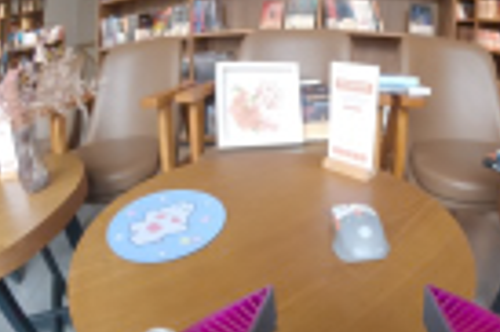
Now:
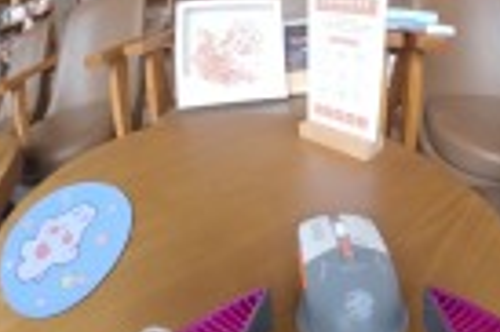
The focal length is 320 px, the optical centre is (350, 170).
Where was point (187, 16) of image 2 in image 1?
[225, 74]
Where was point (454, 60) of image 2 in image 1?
[435, 111]
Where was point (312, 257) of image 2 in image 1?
[340, 217]
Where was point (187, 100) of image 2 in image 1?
[226, 142]
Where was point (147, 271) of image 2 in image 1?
[243, 233]
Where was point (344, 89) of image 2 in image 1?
[352, 137]
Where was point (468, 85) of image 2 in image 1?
[447, 132]
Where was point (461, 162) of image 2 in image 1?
[437, 190]
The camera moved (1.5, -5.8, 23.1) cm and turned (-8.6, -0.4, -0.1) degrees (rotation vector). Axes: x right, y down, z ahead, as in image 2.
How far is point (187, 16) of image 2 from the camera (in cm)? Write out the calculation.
Match in image 1: (225, 74)
Lens distortion: too large to triangulate
Estimated depth ≈ 67.5 cm
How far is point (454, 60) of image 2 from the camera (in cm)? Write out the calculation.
Match in image 1: (435, 111)
Lens distortion: too large to triangulate
Estimated depth ≈ 93.1 cm
